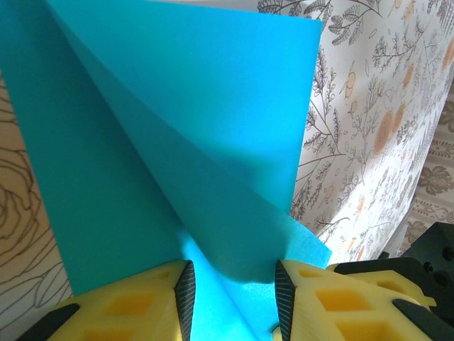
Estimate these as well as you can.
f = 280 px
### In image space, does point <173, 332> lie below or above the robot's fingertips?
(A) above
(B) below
B

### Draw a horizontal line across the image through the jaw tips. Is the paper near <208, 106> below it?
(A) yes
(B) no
B

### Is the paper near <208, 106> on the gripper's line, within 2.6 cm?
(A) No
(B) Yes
A

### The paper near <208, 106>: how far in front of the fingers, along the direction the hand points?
0.3 in

